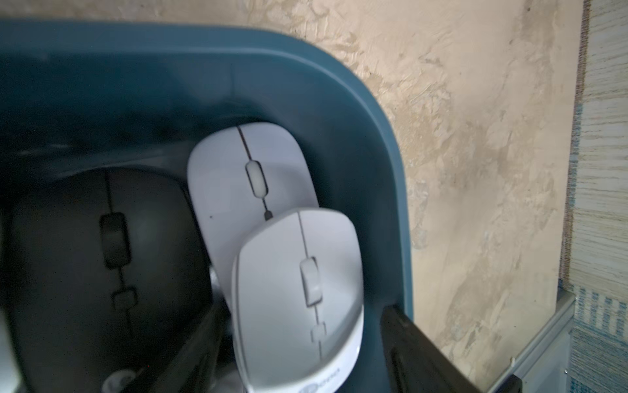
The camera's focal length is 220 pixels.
depth reading for point [383, 47] = 0.139 meters
point [445, 159] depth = 0.183 meters
range point [383, 47] to point [248, 342] = 0.164 meters
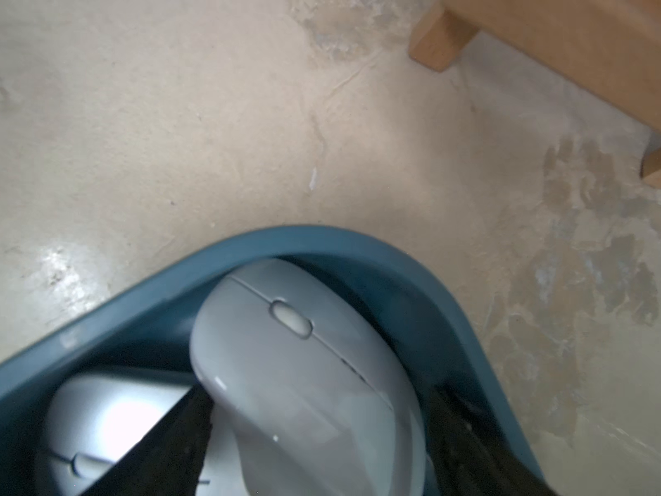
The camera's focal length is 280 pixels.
depth reading for point [354, 377] = 0.083 meters
point [429, 279] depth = 0.070 meters
range point [316, 456] to point [495, 70] = 0.179 meters
